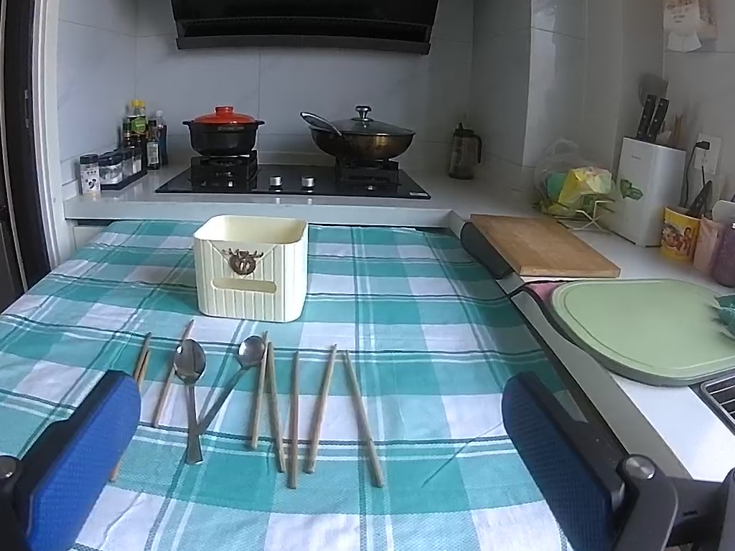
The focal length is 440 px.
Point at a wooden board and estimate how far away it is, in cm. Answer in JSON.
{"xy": [536, 246], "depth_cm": 77.4}
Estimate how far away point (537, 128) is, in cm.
109.8
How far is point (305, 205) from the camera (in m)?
1.09
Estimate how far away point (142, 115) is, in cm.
146.1
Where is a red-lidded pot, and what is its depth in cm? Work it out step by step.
Position in the image: (225, 133)
Edge pixels: (189, 131), (256, 131)
Size in the image = 256 - 189 = 67 px
True size ≈ 20.5 cm
Depth = focal length · true size / size in the image = 440 · 20.5 / 67 = 134.6 cm
